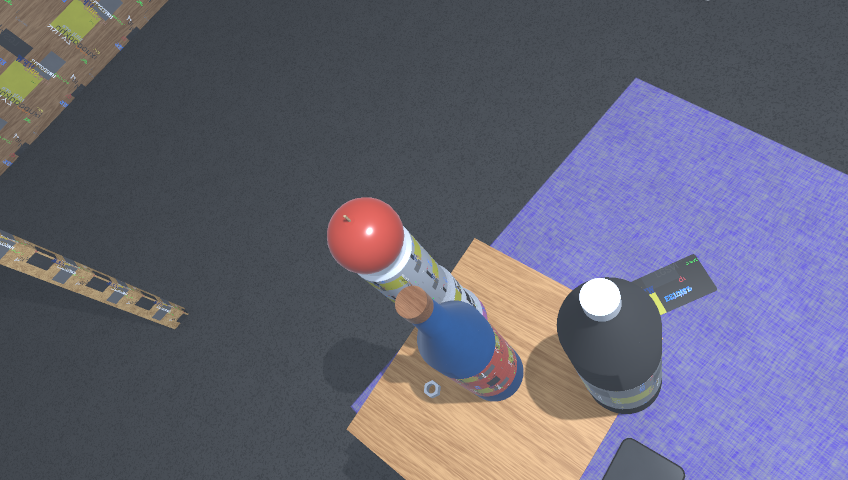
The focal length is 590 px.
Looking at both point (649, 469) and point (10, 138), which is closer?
point (649, 469)

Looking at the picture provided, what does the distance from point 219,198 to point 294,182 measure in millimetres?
296

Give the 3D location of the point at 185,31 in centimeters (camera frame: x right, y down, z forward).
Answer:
(-100.7, -88.1, 249.1)

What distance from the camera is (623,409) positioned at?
66.4 centimetres

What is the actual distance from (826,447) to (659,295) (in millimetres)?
229

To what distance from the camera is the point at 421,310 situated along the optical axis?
0.51m

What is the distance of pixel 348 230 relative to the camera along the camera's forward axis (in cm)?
52.6

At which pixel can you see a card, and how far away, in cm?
(677, 284), 73.4 cm

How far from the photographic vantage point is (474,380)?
637mm

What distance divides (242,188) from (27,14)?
1198 mm

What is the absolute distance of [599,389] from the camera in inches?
22.71

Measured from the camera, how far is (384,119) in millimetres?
1910

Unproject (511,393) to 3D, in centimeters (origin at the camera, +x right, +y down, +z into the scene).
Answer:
(11.0, 19.3, 74.2)

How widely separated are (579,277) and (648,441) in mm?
216

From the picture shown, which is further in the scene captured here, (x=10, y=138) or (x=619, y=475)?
(x=10, y=138)

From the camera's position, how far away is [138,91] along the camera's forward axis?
7.998 feet

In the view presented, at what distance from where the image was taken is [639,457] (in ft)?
2.19

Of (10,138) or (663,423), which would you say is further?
(10,138)
